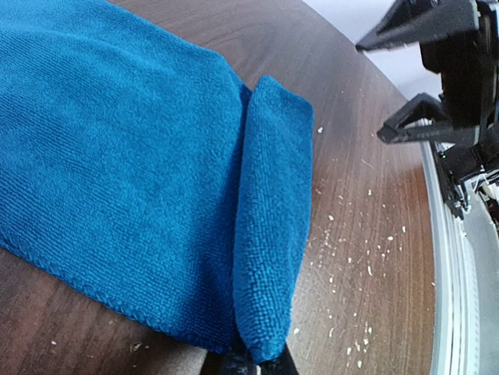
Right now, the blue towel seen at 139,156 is 0.08m from the gripper tips.
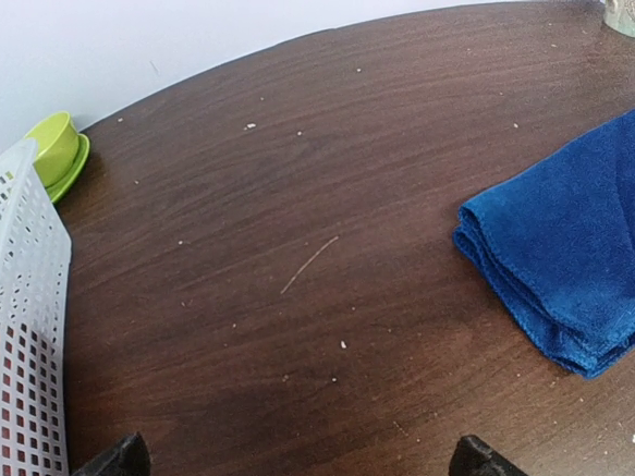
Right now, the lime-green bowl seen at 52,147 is 0.41m from the gripper tips.
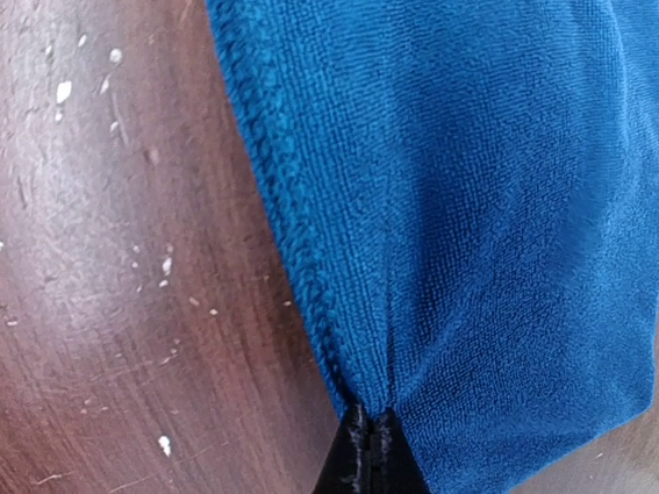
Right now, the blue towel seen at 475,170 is 0.07m from the gripper tips.
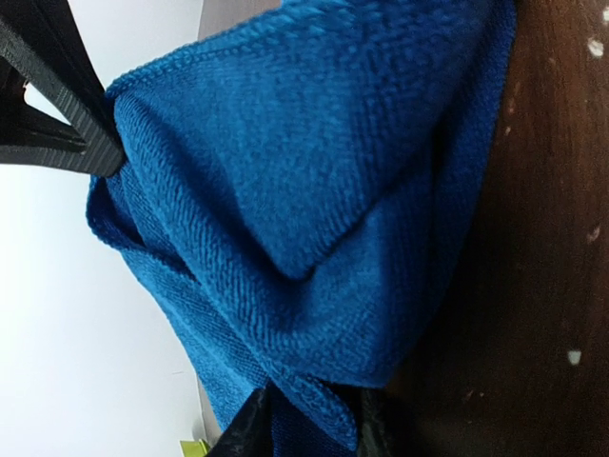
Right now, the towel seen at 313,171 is 0.07m from the gripper tips.
